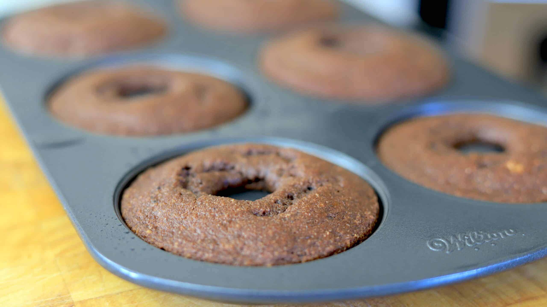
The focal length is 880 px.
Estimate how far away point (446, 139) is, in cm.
33.8
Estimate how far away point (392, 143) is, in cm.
33.4
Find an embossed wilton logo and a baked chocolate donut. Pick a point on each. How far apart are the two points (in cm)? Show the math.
Embossed wilton logo: at (466, 240), depth ≈ 26.9 cm
Baked chocolate donut: at (259, 224), depth ≈ 26.8 cm
Offset across the image ≈ 6.4 cm
Depth offset = 26.9 - 26.8 = 0.1 cm
Total distance = sqrt(offset across the image^2 + depth offset^2) = sqrt(6.4^2 + 0.1^2) = 6.4 cm
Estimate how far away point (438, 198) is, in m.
0.293
